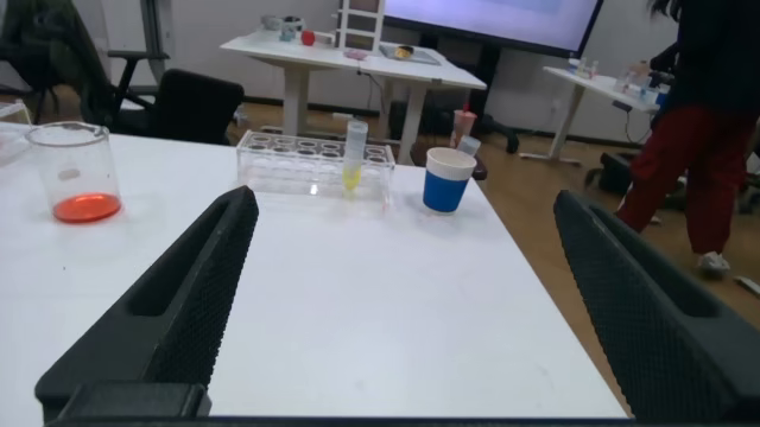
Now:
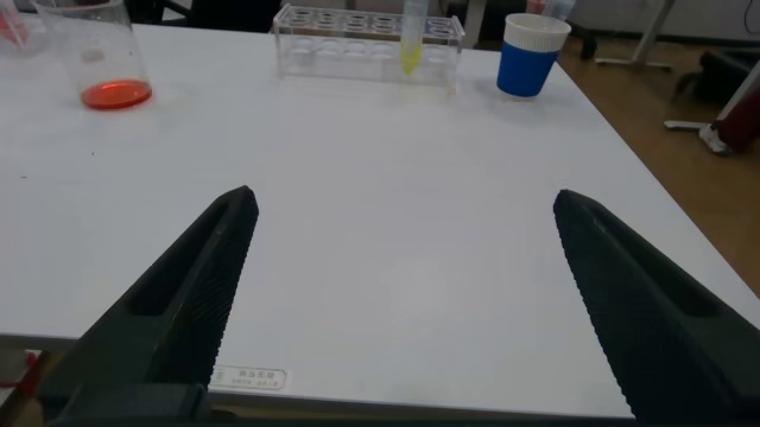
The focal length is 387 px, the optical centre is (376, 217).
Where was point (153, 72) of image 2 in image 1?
[124, 185]
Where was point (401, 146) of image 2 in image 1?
[342, 258]
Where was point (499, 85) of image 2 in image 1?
[424, 202]
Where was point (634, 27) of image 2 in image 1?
[548, 129]
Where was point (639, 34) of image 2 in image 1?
[552, 135]
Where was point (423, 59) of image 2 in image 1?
[362, 180]
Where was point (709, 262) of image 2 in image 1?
[577, 357]
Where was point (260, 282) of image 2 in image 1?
[219, 390]
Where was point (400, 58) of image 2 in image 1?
[343, 180]
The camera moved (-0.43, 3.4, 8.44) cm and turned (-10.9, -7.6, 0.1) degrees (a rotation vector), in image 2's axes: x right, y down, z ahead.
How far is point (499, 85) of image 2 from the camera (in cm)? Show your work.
Same point in image 1: (424, 202)
Lens distortion: small
Corrected for the turn = (424, 202) rotated by (10.9, 7.6, -0.1) degrees = (479, 125)
Shift in y = 125 - 85 = 40 px
Pixels from centre = 125 - 217 = -92 px
Depth = (focal length · move down - pixels from centre · move ahead) / shift = (387 · 3.4 - (-92) · 8.44) / 40 = (1315.8 - (-776.48)) / 40 = 2092.28 / 40 = 52.3 cm
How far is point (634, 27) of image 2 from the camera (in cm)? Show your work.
Same point in image 1: (548, 129)
Lens distortion: small
Corrected for the turn = (548, 129) rotated by (10.9, 7.6, -0.1) degrees = (628, 36)
Shift in y = 36 - 27 = 9 px, too small to triangulate
Estimated depth ≈ 313.5 cm
